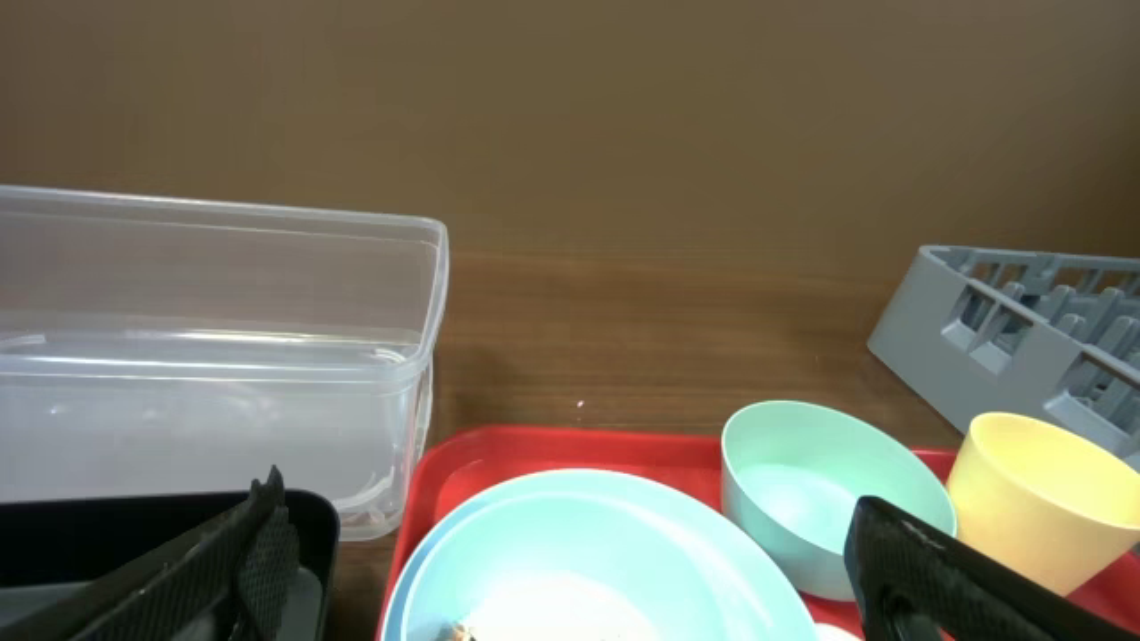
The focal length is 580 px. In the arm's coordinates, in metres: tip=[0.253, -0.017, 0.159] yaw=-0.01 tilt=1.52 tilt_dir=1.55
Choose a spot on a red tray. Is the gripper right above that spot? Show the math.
Red tray: pixel (496, 453)
Where the gripper would land: below the image
Offset right in the image ≈ -0.022 m
Offset up in the image ≈ 0.201 m
Image right, in the arm's axes = (cos(yaw), sin(yaw)) = (cos(-0.01), sin(-0.01)) = (1.000, -0.010)
Image up, in the arm's axes = (-sin(yaw), cos(yaw)) = (0.010, 1.000)
Move = offset right · image right + offset up · image up = -0.022 · (1.000, -0.010) + 0.201 · (0.010, 1.000) = (-0.020, 0.201) m
Target = tip + move = (0.253, -0.017) + (-0.020, 0.201) = (0.233, 0.184) m
Distance to move = √((-0.020)² + 0.201²) = 0.202 m
Lined up (within 0.02 m)? 0.202 ≥ 0.02, so no
